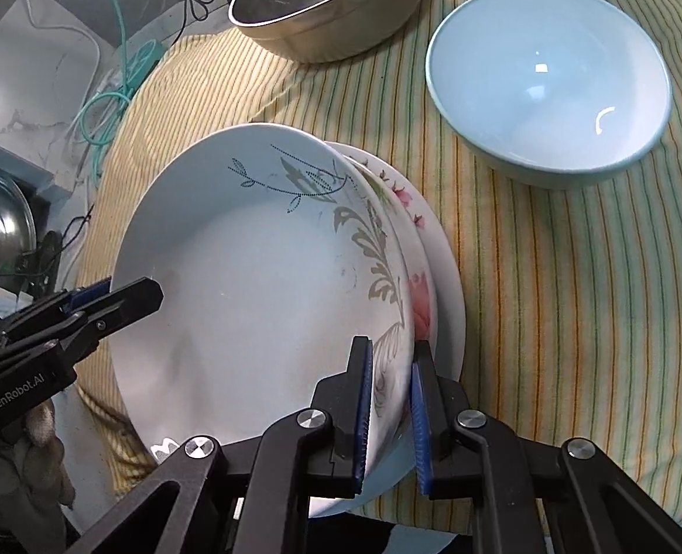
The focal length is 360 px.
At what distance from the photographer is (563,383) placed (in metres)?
0.134

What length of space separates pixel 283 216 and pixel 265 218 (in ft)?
0.036

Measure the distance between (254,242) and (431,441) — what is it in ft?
0.425

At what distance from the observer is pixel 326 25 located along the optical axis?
0.169 meters

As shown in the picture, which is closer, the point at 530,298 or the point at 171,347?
the point at 530,298

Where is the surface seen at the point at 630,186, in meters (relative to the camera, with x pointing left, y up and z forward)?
(-0.143, 0.044, 0.134)

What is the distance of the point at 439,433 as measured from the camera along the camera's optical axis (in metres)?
0.073

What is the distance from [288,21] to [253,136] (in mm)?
82

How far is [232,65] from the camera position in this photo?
295 mm

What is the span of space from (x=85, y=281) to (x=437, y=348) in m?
0.389

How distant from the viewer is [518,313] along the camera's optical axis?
150mm

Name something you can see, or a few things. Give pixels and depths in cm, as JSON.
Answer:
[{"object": "pale blue bowl", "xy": [547, 81], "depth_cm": 14.0}]

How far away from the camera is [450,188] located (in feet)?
0.573

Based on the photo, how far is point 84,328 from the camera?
137 mm

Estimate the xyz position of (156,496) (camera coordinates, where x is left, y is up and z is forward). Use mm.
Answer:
(38, -44, 55)

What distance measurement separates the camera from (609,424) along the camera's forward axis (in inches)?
4.73

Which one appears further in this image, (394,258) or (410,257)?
(410,257)

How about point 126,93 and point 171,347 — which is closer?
point 171,347
